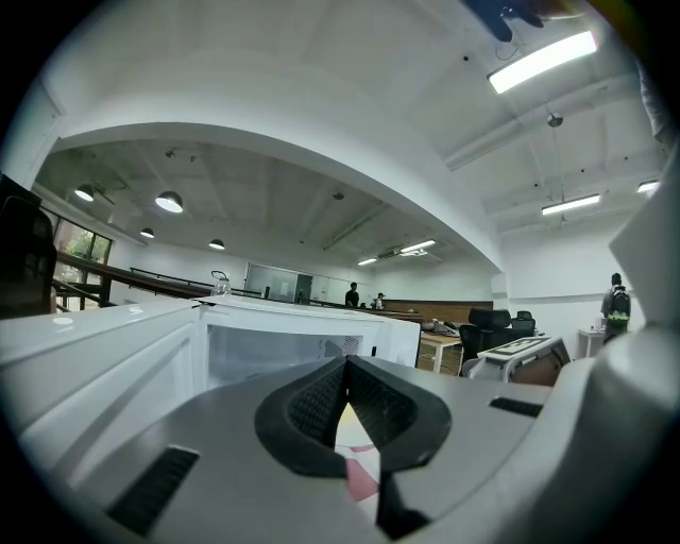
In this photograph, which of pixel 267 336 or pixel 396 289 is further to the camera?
pixel 396 289

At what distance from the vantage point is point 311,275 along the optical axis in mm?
5304

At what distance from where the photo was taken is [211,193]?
307.6 centimetres

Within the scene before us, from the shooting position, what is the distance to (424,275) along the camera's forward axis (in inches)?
193.60

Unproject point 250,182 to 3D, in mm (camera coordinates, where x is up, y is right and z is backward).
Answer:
(2005, -2003, -2908)

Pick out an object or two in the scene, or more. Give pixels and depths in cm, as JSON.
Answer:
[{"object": "microwave", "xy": [267, 352], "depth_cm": 44.7}]

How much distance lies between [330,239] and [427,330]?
4018 millimetres

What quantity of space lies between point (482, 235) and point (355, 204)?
2738 millimetres

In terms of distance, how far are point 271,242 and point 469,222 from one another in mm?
5258

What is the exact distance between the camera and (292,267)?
5.146 m

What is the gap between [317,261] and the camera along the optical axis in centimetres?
543.4

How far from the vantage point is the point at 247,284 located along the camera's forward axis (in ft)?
15.514

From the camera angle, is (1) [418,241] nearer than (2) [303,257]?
Yes

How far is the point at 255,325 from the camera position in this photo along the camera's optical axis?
0.220 metres

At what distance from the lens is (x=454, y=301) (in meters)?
3.932

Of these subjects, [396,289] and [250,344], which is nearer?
[250,344]

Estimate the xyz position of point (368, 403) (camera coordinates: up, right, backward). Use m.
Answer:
(-0.075, 0.015, -0.079)

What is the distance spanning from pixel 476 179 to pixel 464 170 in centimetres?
34.9
